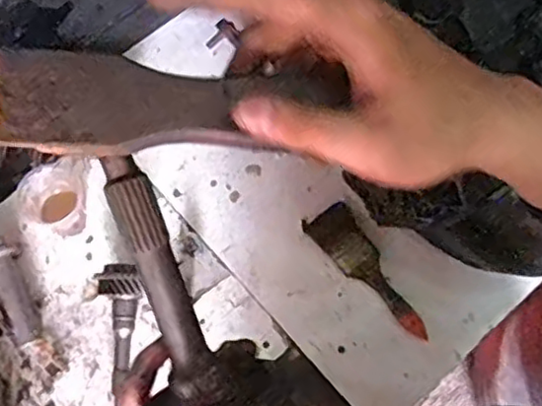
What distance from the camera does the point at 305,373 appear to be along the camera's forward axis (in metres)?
0.723

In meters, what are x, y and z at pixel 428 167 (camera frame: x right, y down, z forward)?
(0.068, -0.016, 0.286)

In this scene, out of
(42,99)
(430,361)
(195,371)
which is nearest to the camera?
(42,99)

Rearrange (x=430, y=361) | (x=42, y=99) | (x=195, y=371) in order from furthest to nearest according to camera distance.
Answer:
1. (x=430, y=361)
2. (x=195, y=371)
3. (x=42, y=99)

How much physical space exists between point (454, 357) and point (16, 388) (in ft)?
1.576

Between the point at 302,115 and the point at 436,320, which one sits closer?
the point at 302,115

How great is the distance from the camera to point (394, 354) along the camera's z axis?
727 mm

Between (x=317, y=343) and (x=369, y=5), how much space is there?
519 millimetres

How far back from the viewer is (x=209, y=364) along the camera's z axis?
323 mm

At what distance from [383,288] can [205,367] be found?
1.511ft

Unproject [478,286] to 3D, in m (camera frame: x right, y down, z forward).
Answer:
(0.231, 0.093, 0.743)

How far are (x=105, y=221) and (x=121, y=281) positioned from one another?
107mm

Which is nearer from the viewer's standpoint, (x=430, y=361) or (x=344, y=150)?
(x=344, y=150)

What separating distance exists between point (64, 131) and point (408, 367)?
543 mm

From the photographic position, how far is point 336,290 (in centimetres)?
75.6

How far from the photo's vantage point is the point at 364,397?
710mm

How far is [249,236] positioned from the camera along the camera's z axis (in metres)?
0.783

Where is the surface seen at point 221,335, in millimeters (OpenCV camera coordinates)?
(-55, 147, 736)

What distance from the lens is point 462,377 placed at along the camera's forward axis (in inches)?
51.79

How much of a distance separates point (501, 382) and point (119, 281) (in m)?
0.772

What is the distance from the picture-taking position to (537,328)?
94.3 cm

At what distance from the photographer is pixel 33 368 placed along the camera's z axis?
0.740 m
